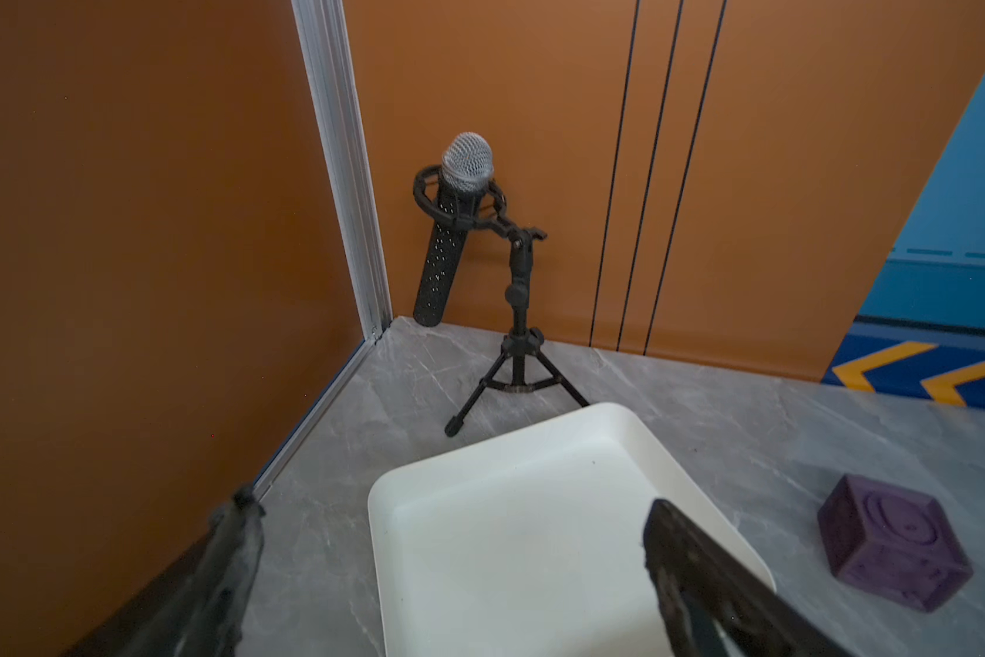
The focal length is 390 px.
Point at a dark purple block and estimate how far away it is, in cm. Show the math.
Position in the image: (893, 550)
Endpoints: (876, 594), (914, 491)
Size in the image = sqrt((914 - 876)^2 + (594 - 491)^2) = 110 px
True size ≈ 7.8 cm
Distance from the camera = focal length * true size / size in the image = 390 * 7.8 / 110 = 27.7 cm
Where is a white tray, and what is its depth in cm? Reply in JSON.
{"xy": [506, 526], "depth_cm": 35.4}
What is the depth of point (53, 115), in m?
0.270
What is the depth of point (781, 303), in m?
0.483
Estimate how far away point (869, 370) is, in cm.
47.9
